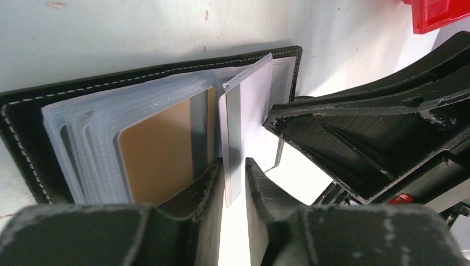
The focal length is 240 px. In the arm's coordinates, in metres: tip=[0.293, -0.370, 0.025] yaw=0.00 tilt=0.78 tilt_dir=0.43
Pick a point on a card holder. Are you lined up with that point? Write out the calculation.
Card holder: pixel (25, 137)
Spot straight below the gripper: (232, 161)
Offset right in the picture ≈ -0.084 m
Offset up in the picture ≈ 0.054 m
Picture right, in the arm's axes = (cos(yaw), sin(yaw)) = (cos(0.00), sin(0.00)) = (1.000, 0.000)
Picture up, in the arm's axes = (-sin(yaw), cos(yaw)) = (0.000, 1.000)
Move = offset right × picture right + offset up × picture up = -0.084 × (1.000, 0.000) + 0.054 × (0.000, 1.000) = (-0.084, 0.054) m
Goal = tip + move = (0.293, -0.370) + (-0.084, 0.054) = (0.209, -0.316) m
Distance to move = √((-0.084)² + 0.054²) = 0.100 m
Lined up (within 0.02 m)? 0.100 ≥ 0.02, so no
